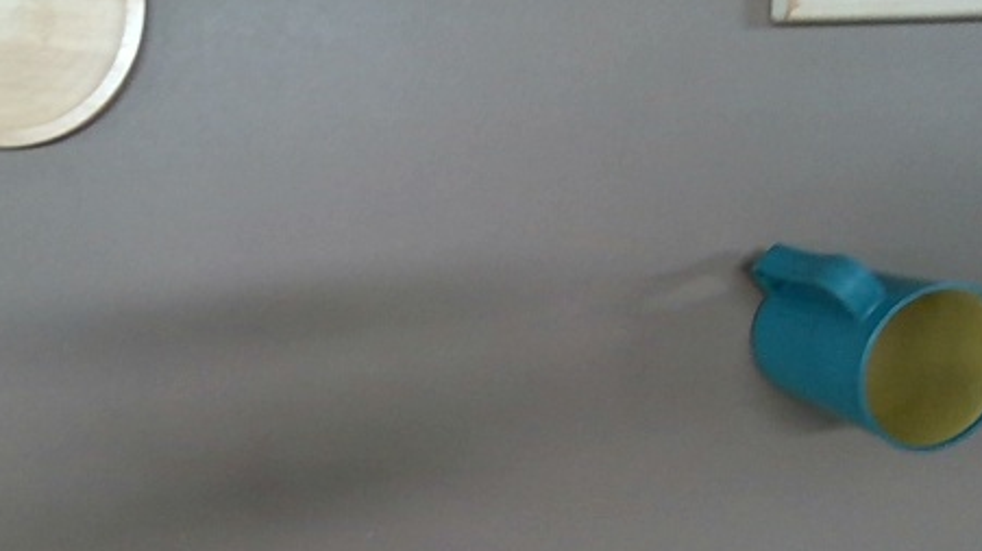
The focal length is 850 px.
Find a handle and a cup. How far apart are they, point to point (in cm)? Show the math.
Handle: pixel (837, 277), depth ≈ 38.8 cm
Cup: pixel (904, 358), depth ≈ 44.1 cm
Offset across the image ≈ 7.5 cm
Depth offset = 44.1 - 38.8 = 5.3 cm
Straight-line distance = √(offset across the image² + depth offset²) = √(7.5² + 5.3²) = 9.2 cm
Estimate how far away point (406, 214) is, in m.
0.43
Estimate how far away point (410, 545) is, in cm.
47.9
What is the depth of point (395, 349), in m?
0.45
